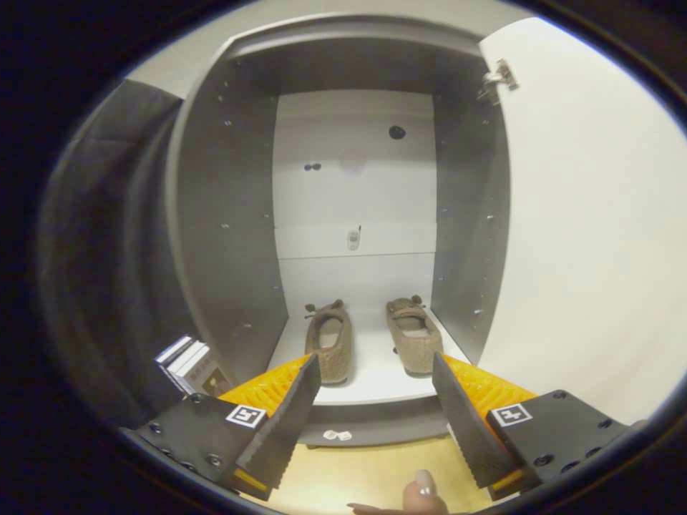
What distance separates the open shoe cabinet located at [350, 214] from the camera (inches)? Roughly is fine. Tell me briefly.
That's 19 inches.
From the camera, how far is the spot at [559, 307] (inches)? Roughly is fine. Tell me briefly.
Approximately 5 inches.
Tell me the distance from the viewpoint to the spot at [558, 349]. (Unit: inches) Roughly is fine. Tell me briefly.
Roughly 5 inches.
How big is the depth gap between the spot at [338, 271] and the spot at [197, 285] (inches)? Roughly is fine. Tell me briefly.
Around 12 inches deeper.
